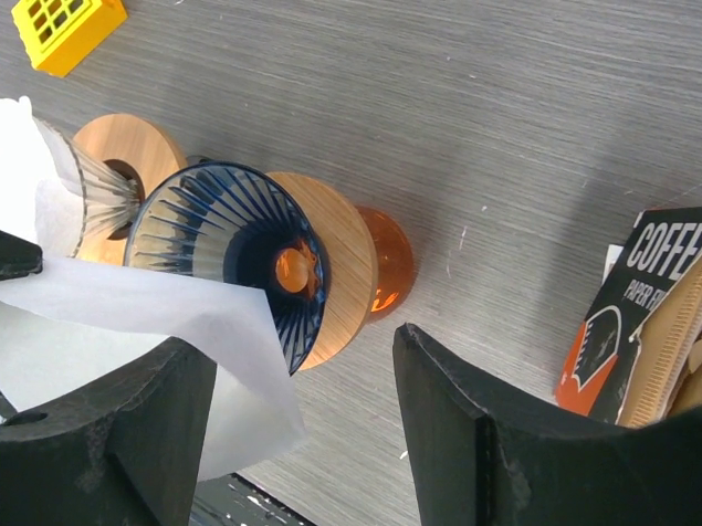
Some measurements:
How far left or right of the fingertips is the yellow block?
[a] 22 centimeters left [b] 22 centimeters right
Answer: a
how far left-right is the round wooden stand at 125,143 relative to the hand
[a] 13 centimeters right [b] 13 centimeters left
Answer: b
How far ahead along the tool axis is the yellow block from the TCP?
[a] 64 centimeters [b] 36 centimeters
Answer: b
